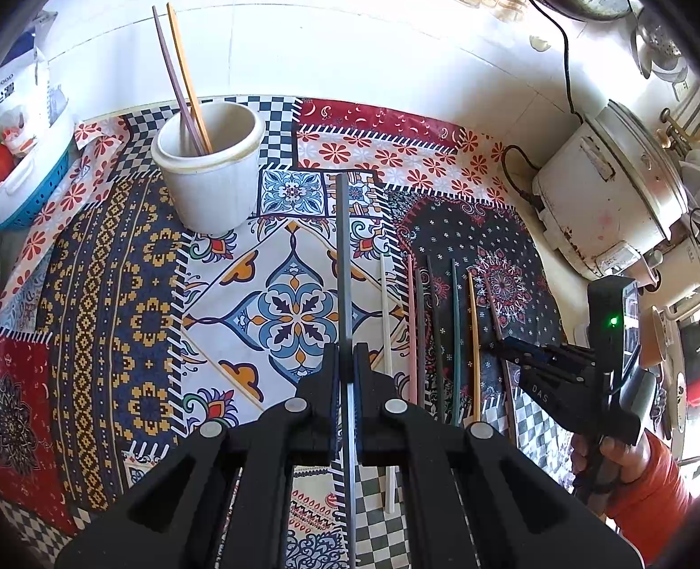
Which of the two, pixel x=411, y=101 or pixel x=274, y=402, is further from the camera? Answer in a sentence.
Depth comparison of pixel x=411, y=101 and pixel x=274, y=402: the farther is pixel x=411, y=101.
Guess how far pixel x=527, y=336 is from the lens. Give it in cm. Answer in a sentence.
In this image, the depth of pixel x=527, y=336 is roughly 28 centimeters.
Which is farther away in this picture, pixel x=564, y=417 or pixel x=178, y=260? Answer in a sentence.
Seen from the camera, of pixel x=564, y=417 and pixel x=178, y=260 the further one is pixel x=178, y=260.
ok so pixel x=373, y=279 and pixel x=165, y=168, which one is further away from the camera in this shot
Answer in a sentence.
Checking pixel x=373, y=279 against pixel x=165, y=168, the farther from the camera turns out to be pixel x=373, y=279.
